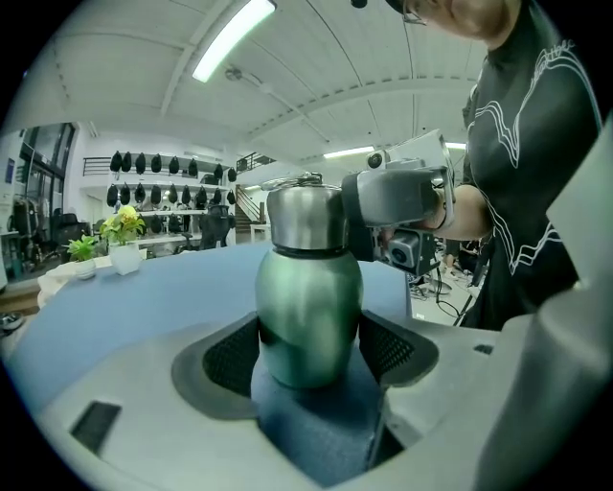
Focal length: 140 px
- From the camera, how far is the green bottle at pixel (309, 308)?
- Around 0.065 m
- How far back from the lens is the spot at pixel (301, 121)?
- Around 2.360 m
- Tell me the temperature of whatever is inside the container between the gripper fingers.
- The photo can't show the temperature of anything inside the container.
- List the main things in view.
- A metallic green bottle with a silver top, gripper fingers, a blue tabletop, potted plants, a person in a black top, a handheld device, and shelves holding dark objects.
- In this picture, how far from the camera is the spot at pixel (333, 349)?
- Around 0.070 m
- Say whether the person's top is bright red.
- No, it's black.
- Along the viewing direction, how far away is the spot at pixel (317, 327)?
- Around 0.066 m
